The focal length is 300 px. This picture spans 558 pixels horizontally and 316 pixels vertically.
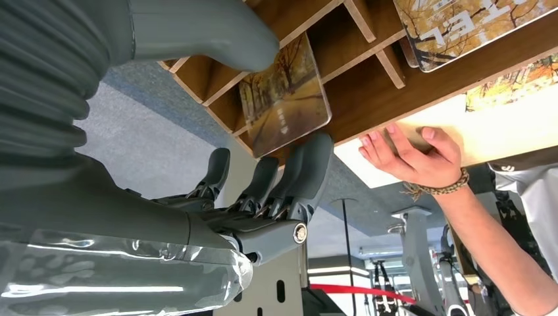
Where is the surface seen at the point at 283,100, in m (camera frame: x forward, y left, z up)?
(0.154, -0.002, 0.030)

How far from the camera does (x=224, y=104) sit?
0.17m

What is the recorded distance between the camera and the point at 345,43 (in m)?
0.14

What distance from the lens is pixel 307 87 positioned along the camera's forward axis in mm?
143

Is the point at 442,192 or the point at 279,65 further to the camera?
the point at 442,192

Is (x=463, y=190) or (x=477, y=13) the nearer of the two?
(x=477, y=13)

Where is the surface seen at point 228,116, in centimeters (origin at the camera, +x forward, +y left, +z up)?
(17.5, 3.0, 2.4)

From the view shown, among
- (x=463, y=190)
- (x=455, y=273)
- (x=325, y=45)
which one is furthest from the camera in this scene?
(x=455, y=273)

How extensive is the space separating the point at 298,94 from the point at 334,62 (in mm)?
23

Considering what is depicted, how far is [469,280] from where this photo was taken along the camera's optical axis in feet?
5.54

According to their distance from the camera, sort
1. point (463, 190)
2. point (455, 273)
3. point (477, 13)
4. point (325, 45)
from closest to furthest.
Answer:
point (477, 13) → point (325, 45) → point (463, 190) → point (455, 273)

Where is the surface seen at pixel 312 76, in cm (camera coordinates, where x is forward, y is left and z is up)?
(14.1, -1.6, 3.9)

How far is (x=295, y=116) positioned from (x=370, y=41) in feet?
0.16

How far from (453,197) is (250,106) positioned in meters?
0.38

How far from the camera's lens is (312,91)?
0.14 m

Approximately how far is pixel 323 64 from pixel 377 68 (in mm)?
31

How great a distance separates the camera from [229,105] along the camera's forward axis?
0.577 ft

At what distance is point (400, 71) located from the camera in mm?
135

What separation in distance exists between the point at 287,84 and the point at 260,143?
0.114ft

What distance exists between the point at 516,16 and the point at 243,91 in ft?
0.42

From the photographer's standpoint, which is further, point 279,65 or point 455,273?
point 455,273

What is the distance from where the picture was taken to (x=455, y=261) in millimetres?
1735

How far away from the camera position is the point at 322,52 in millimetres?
148
